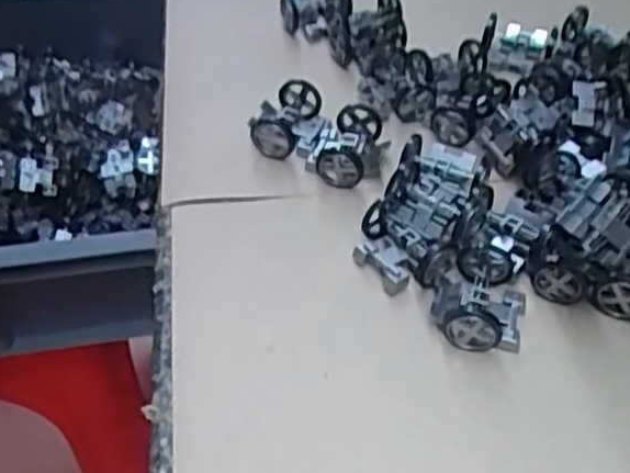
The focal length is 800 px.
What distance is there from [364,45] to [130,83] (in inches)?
14.95

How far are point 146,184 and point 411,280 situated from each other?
0.406m

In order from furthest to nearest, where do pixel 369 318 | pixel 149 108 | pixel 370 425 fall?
pixel 149 108
pixel 369 318
pixel 370 425

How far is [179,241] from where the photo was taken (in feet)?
1.425

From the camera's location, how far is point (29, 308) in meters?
0.649

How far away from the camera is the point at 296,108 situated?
1.644 feet

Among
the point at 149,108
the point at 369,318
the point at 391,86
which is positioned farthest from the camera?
the point at 149,108

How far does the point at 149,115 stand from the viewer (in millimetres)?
813

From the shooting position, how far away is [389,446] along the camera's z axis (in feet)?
1.131

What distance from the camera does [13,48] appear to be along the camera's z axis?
2.713 feet

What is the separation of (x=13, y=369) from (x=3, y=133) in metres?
0.219

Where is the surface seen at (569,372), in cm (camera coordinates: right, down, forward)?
(11.9, 6.4, 37.5)

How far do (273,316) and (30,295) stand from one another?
0.324 m

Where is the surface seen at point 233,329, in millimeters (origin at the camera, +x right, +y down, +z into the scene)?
(-40, 46, 391)

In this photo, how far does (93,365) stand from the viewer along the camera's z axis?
2.415ft

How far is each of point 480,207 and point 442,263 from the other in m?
0.038

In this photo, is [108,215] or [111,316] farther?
[108,215]

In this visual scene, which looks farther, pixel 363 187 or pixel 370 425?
pixel 363 187

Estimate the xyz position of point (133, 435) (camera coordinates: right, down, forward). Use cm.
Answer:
(-17.8, 19.5, 78.3)

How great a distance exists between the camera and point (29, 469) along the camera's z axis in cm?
121.5

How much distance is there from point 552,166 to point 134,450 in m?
0.540

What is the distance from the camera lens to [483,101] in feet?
1.528

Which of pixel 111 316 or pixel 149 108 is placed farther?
pixel 149 108
